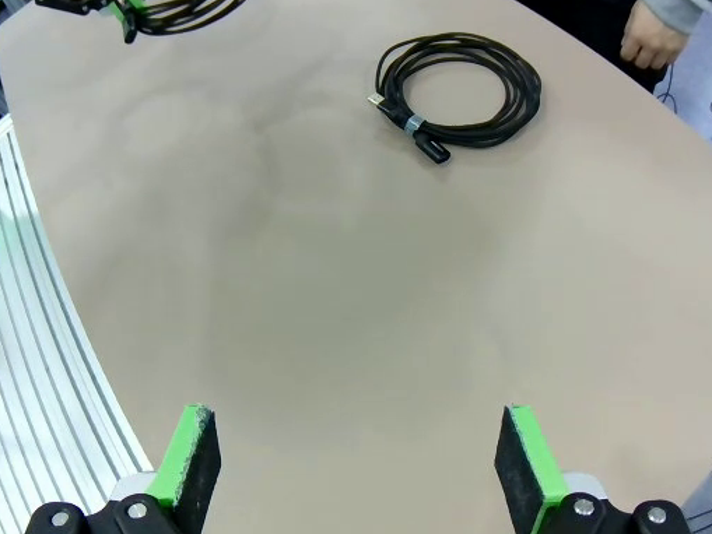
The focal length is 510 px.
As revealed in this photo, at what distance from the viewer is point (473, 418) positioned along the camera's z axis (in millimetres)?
345

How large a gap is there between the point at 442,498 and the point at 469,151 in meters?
0.296

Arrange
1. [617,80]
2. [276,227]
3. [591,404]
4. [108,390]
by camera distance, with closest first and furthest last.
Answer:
1. [591,404]
2. [276,227]
3. [617,80]
4. [108,390]

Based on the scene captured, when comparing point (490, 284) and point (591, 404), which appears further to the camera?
point (490, 284)

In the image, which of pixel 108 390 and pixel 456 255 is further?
pixel 108 390

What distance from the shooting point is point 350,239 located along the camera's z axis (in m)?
0.419

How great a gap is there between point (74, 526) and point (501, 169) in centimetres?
42.4

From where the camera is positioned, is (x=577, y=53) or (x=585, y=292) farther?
(x=577, y=53)

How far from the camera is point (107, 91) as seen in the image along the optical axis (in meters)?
0.556

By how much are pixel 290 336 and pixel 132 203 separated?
225mm

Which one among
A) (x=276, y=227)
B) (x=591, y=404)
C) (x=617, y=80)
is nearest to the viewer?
(x=591, y=404)

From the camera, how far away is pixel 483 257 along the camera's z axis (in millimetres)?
399

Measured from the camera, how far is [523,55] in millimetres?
492

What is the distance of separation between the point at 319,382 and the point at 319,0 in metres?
0.469

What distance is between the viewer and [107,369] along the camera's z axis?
0.396 meters

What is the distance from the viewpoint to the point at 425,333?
0.377 metres

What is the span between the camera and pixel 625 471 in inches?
12.26

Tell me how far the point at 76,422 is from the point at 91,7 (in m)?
0.471

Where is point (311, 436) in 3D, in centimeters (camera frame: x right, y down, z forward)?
(-3.3, 12.4, 35.3)

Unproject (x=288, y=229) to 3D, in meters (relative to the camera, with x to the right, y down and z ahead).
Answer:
(-0.058, -0.032, 0.431)

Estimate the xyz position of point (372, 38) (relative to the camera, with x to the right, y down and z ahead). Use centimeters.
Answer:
(2.0, -25.7, 52.7)

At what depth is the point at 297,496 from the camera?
335 mm

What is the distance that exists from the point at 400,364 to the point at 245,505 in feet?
0.518
